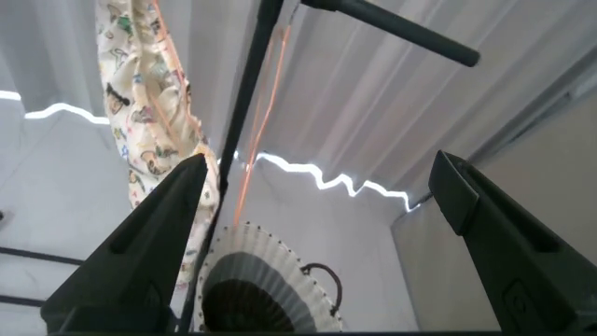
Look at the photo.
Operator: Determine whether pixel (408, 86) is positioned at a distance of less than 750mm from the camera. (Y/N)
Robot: N
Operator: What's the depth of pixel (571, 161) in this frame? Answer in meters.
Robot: 1.007m
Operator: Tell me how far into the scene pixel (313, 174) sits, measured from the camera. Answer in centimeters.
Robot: 170.0cm
